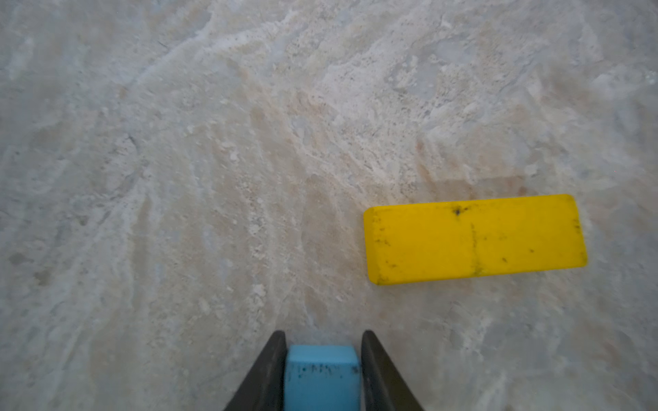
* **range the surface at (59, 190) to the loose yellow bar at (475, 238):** 182 millimeters.
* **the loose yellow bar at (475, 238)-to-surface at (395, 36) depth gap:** 29 millimeters.
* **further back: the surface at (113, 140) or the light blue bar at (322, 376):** The surface at (113, 140).
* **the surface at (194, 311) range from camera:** 99 millimeters.
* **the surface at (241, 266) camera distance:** 103 millimeters.
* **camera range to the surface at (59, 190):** 103 millimeters.
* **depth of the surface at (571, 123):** 122 millimeters.
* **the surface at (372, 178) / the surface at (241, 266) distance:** 71 millimeters.
